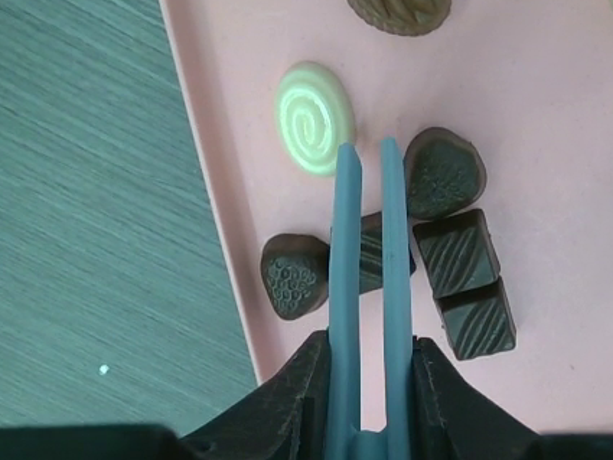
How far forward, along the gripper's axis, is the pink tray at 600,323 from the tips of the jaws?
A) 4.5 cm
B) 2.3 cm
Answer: A)
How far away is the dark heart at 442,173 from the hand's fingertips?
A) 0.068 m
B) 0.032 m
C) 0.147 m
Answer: A)
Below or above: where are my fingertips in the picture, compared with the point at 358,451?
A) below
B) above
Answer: B)
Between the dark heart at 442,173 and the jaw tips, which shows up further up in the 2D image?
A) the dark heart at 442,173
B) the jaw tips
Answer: A)
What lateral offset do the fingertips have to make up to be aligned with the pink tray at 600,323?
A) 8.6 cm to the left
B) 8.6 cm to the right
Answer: B)
